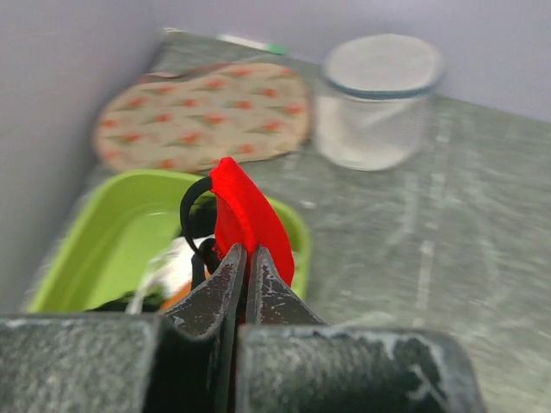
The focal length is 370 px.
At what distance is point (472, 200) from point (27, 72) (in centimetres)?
61.9

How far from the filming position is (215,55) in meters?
0.664

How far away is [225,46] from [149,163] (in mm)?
297

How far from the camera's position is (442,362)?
0.032 metres

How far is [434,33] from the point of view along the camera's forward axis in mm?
558

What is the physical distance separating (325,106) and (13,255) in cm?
46.2

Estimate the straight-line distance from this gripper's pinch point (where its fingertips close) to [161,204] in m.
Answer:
0.401

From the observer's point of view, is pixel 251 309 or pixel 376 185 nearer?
pixel 251 309

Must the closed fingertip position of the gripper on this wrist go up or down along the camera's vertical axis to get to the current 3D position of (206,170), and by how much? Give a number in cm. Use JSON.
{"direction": "up", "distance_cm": 7.0}

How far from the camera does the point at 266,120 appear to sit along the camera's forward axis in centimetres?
55.7

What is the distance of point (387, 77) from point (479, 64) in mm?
198

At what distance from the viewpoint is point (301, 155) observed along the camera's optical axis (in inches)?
23.04

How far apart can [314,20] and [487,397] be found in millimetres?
587

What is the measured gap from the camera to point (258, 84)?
1.897 ft

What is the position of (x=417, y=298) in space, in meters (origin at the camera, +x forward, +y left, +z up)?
(0.500, -0.191, -0.123)

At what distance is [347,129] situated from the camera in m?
0.503

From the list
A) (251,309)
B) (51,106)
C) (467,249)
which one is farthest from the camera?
(467,249)

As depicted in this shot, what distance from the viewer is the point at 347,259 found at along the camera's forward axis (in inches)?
20.41

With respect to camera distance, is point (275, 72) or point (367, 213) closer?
point (367, 213)

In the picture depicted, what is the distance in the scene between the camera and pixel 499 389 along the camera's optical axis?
0.456m

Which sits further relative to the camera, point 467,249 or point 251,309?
point 467,249

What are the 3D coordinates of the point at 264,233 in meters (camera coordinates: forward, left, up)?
(0.147, 0.004, -0.011)

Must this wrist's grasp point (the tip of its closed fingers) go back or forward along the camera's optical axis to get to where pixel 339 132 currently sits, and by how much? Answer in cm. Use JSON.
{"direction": "forward", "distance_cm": 36.6}

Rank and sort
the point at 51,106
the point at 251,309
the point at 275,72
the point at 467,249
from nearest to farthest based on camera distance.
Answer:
the point at 251,309
the point at 51,106
the point at 467,249
the point at 275,72

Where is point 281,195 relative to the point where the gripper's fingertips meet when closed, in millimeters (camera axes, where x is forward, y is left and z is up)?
(406, -17, 34)

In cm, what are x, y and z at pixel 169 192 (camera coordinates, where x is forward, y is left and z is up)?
(49.8, 14.3, 1.9)

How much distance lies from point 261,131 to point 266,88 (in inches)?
3.07
